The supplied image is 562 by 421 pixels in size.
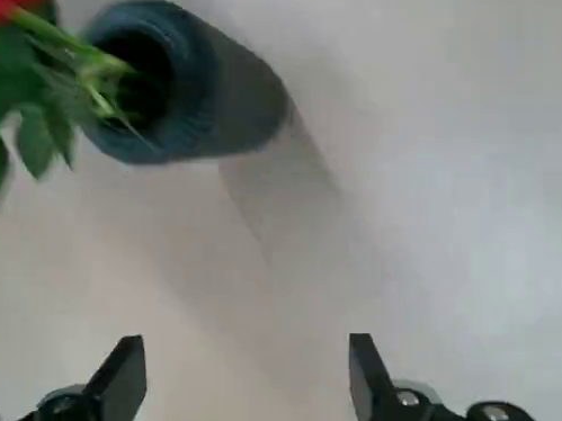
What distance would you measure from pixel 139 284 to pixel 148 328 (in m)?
0.050

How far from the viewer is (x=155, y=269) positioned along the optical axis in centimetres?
47.0

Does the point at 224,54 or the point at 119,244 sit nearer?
the point at 224,54

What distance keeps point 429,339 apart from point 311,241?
14.6cm

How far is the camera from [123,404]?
0.419 feet

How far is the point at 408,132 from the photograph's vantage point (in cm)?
39.7

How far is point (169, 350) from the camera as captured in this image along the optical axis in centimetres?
48.2

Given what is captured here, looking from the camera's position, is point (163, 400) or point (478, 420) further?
point (163, 400)

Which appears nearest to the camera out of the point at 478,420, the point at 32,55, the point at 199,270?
the point at 478,420

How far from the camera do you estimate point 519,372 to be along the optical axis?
0.412 m

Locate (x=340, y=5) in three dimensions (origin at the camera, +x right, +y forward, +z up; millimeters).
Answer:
(54, 388, 187)

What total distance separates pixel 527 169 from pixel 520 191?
0.020 meters

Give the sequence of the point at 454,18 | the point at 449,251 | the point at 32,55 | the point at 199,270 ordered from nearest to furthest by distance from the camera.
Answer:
the point at 32,55
the point at 454,18
the point at 449,251
the point at 199,270

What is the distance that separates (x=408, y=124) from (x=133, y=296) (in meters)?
0.338

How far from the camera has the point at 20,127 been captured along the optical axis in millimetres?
261

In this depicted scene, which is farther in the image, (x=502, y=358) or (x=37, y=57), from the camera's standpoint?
(x=502, y=358)

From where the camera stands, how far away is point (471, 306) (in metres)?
0.411

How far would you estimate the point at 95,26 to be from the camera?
266mm

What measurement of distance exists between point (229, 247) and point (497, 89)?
11.42 inches

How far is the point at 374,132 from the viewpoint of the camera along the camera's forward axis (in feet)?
1.321

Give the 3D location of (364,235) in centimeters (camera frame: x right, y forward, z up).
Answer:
(7.9, 42.0, -2.4)

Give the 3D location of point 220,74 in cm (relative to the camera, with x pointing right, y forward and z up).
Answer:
(-3.9, 27.3, 8.7)

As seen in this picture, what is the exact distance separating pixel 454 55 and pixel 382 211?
152mm
